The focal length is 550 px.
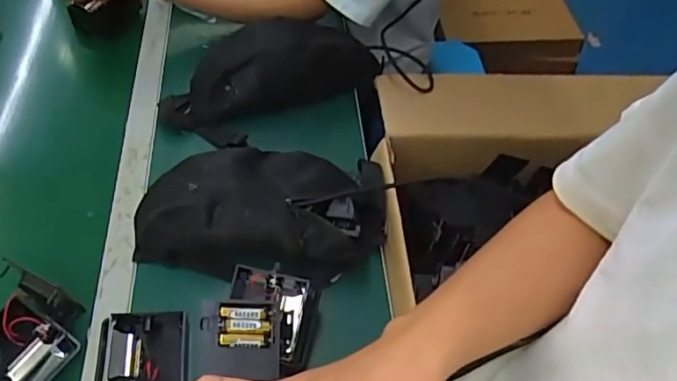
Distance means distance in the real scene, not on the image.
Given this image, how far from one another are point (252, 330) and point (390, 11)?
1.873ft

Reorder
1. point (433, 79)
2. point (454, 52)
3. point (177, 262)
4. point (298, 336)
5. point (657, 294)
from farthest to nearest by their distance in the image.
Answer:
1. point (454, 52)
2. point (433, 79)
3. point (177, 262)
4. point (298, 336)
5. point (657, 294)

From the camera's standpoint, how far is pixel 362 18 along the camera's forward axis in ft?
2.83

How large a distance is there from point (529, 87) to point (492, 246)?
52.5 cm

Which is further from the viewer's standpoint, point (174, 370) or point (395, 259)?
point (395, 259)

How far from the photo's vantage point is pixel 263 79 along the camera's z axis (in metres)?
0.79

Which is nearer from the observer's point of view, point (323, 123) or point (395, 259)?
point (395, 259)

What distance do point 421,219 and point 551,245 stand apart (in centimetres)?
35.2

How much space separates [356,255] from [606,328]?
363 millimetres

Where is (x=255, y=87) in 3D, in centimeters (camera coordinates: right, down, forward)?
(-12.0, -14.7, 79.0)

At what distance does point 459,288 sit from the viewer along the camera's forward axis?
0.37 m

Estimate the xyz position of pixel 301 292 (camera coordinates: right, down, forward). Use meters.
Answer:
(-0.040, 0.107, 0.576)

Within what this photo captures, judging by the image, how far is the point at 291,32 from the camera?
84.6 centimetres

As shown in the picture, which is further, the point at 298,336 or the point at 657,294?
the point at 298,336

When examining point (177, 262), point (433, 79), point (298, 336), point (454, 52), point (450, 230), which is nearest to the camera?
point (298, 336)

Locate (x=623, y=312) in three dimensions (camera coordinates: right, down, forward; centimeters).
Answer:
(14.5, 6.3, 30.3)

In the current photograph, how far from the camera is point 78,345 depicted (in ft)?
1.84

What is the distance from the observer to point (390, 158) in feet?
2.47

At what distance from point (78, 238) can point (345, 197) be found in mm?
341

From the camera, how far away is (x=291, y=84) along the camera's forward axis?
0.81 metres

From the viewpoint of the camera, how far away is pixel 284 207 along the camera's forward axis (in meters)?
0.62

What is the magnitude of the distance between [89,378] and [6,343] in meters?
0.10

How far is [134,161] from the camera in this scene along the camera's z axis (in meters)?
0.74
